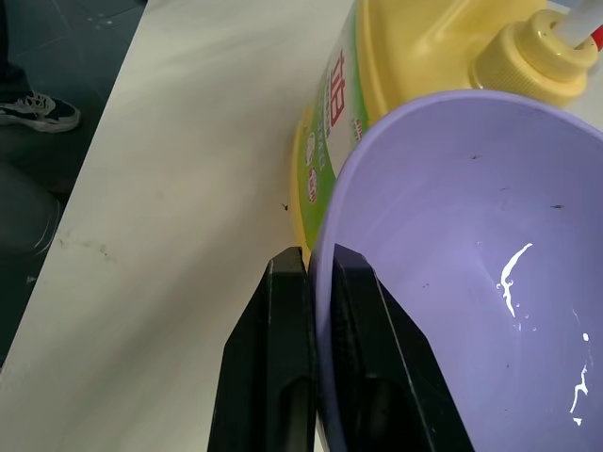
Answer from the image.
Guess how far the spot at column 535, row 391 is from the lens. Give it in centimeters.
12.6 cm.
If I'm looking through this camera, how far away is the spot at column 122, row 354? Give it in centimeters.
21.8 cm.
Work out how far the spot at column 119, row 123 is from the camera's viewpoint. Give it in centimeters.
28.4 cm.
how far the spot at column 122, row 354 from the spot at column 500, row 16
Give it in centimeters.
24.7 cm.
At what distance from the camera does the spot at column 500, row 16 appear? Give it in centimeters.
12.9 cm.
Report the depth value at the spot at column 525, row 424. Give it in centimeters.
12.1 cm.
